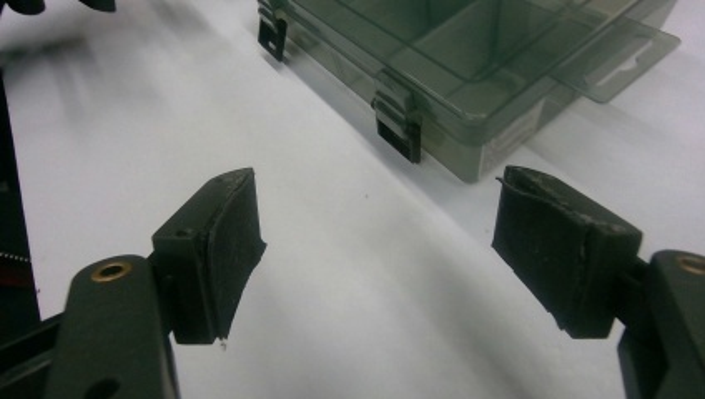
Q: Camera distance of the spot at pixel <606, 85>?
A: 5.1 inches
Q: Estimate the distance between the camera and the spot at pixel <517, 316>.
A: 5.1 inches
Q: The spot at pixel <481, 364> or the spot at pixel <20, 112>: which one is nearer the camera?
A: the spot at pixel <481, 364>
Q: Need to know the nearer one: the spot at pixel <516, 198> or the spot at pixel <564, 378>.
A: the spot at pixel <516, 198>
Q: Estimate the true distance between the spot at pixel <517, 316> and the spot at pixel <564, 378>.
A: 0.9 inches
